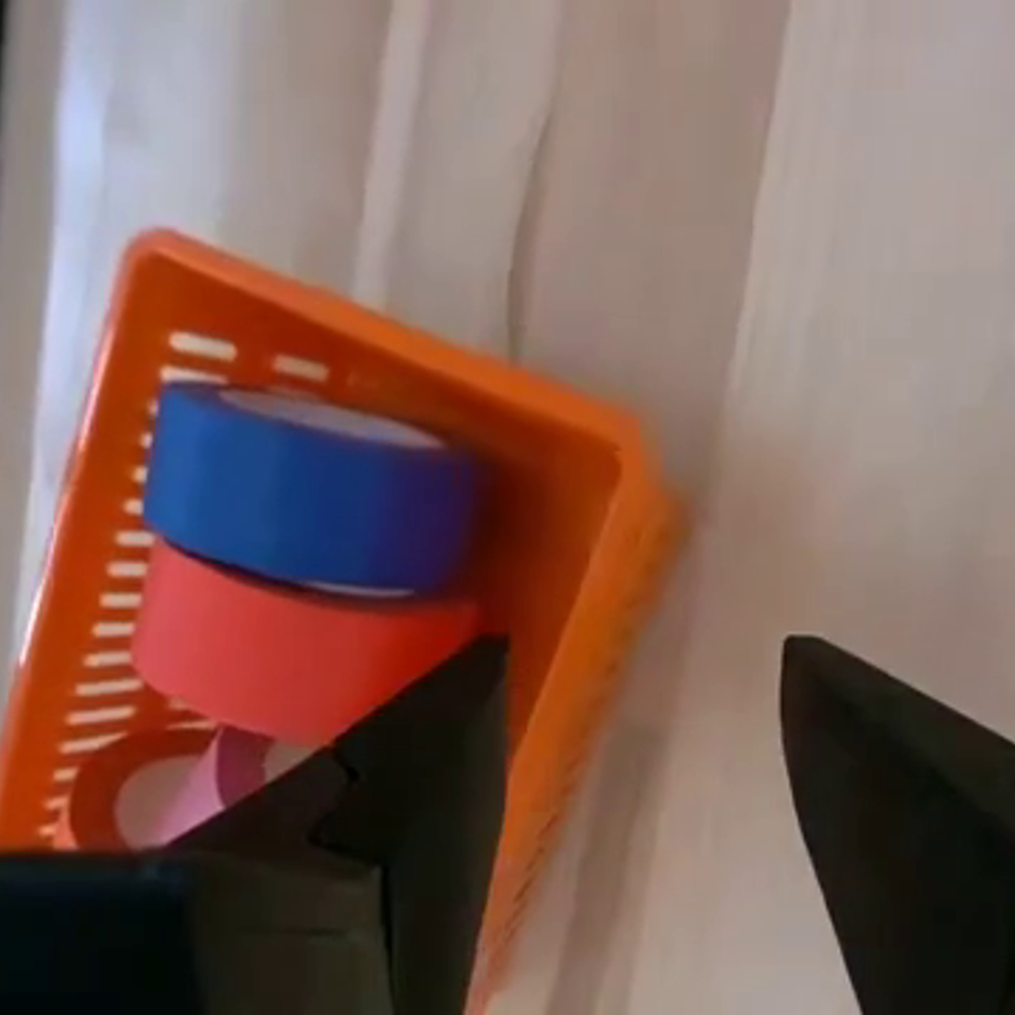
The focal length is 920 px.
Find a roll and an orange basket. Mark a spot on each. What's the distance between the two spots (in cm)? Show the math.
Roll: pixel (308, 491), depth ~ 14.7 cm
Orange basket: pixel (221, 322), depth ~ 16.8 cm
Difference in the image plane ~ 3.9 cm
Depth difference = 16.8 - 14.7 = 2.1 cm
Total distance = sqrt(difference in the image plane**2 + depth difference**2) = sqrt(3.9**2 + 2.1**2) = 4.4 cm
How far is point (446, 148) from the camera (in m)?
0.203
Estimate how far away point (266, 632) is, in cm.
14.7
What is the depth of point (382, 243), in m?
0.211
